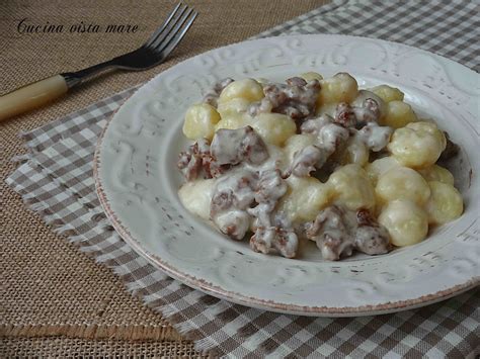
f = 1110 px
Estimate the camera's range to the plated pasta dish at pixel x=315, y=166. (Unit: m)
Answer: 0.564 meters
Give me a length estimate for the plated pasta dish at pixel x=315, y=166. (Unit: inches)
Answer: 5.6 inches
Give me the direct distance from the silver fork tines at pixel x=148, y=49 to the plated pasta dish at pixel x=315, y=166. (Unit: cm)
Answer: 27.4 centimeters
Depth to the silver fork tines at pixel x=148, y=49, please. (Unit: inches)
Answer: 31.5 inches
